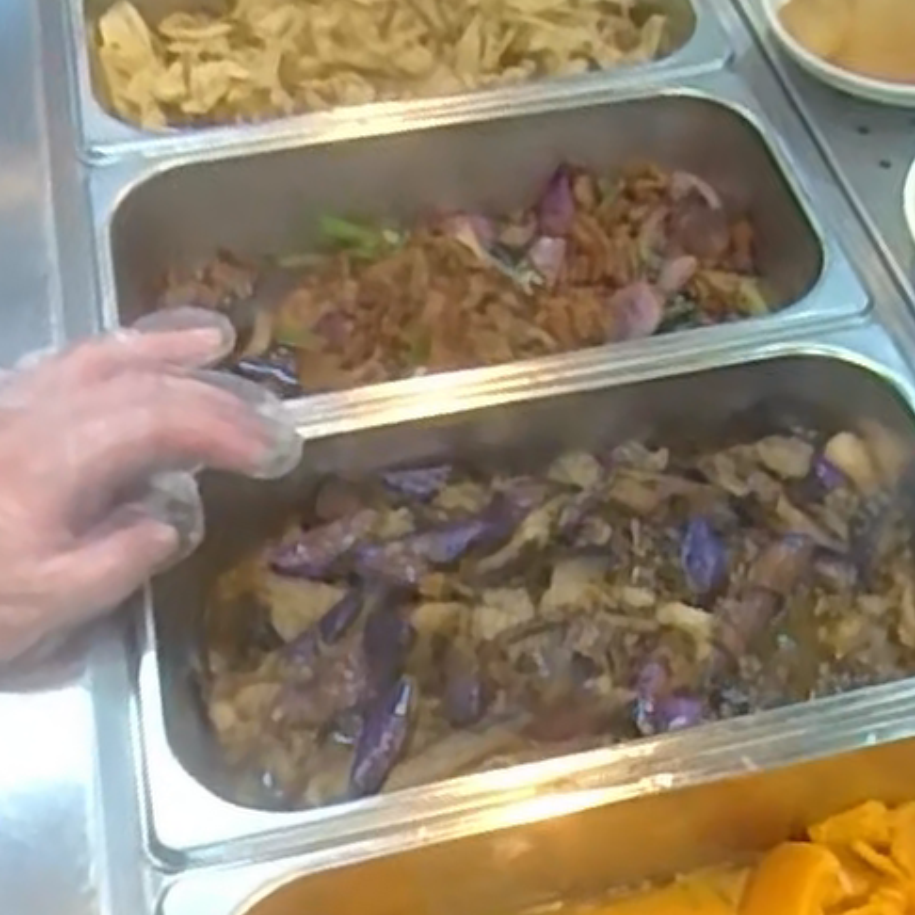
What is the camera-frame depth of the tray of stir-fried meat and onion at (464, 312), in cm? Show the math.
Opposite edges: (121, 312), (807, 204)
True size across the line of sight ~ 31.7 cm
Size in the image = sqrt((807 - 121)**2 + (312 - 204)**2) = 694 px
Focal length ~ 1320 px
Distance from the camera = focal length * true size / size in the image = 1320 * 31.7 / 694 = 60.3 cm
